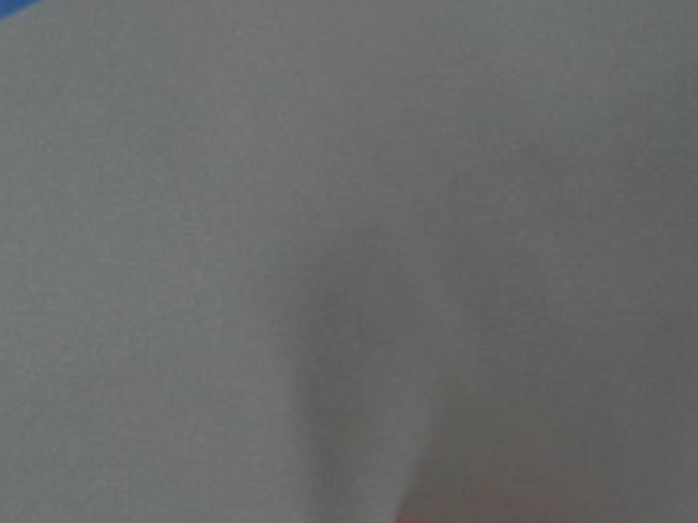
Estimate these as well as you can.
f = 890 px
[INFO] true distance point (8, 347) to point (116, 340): 2.3 cm.
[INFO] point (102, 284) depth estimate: 19.9 cm.
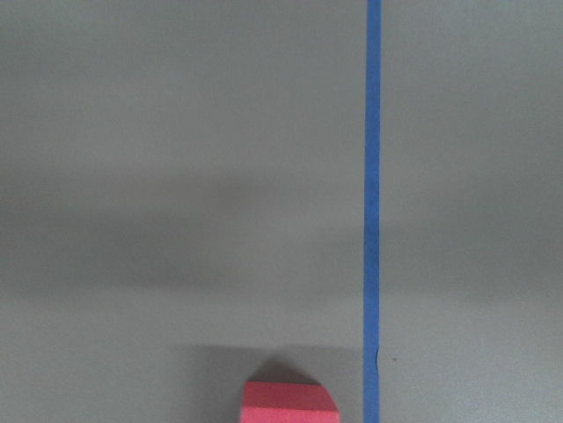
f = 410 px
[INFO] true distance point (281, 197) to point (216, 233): 4.7 cm.
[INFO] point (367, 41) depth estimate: 28.5 cm.
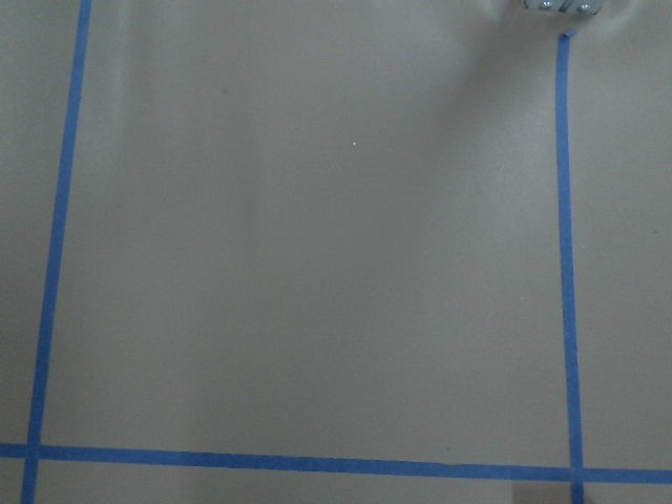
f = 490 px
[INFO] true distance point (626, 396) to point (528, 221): 15.3 cm.
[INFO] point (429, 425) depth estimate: 36.7 cm.
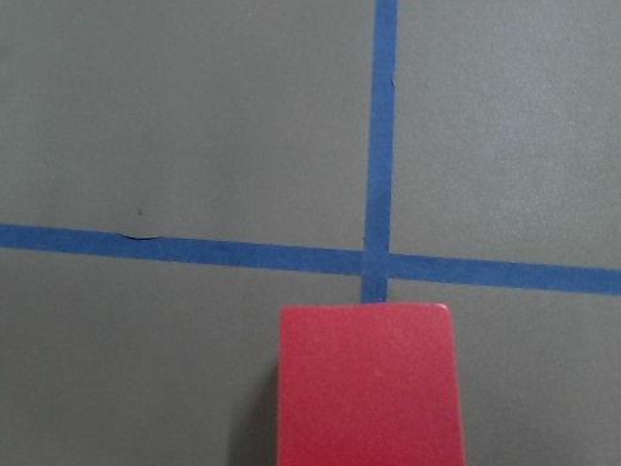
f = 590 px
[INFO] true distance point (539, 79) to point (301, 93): 10.1 cm.
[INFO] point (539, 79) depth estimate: 25.1 cm.
